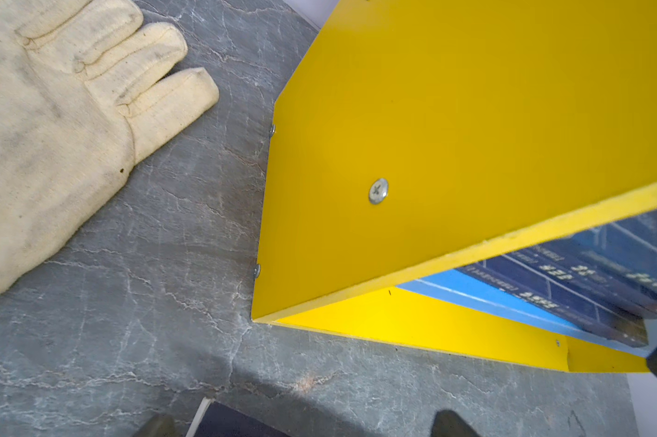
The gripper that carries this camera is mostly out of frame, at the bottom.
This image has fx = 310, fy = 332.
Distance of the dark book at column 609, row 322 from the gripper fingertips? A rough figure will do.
about 19 centimeters
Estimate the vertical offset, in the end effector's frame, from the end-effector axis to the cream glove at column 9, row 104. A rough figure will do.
8 centimeters up
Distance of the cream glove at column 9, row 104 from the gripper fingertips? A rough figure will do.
about 24 centimeters
